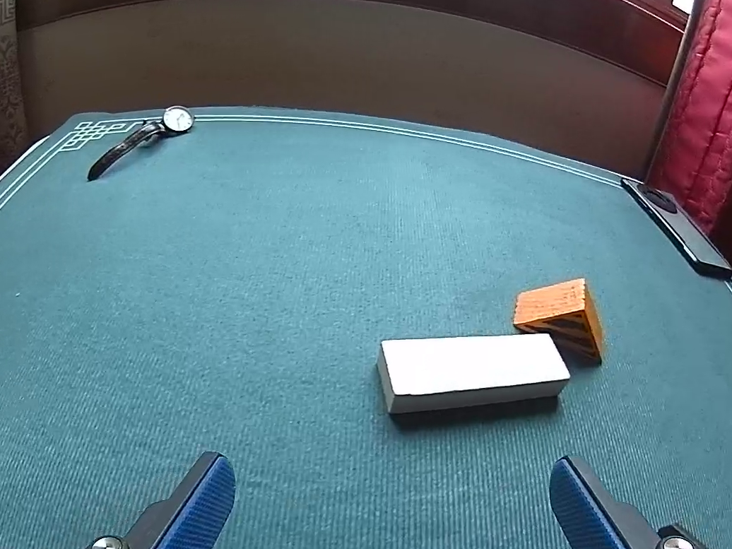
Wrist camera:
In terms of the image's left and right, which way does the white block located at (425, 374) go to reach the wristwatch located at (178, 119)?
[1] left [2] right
[1] left
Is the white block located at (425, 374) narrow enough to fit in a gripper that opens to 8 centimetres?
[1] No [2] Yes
[2] Yes
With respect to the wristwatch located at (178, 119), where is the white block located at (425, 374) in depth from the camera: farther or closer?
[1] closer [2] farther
[1] closer
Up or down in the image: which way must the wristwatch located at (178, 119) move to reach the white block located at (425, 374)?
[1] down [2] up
[1] down
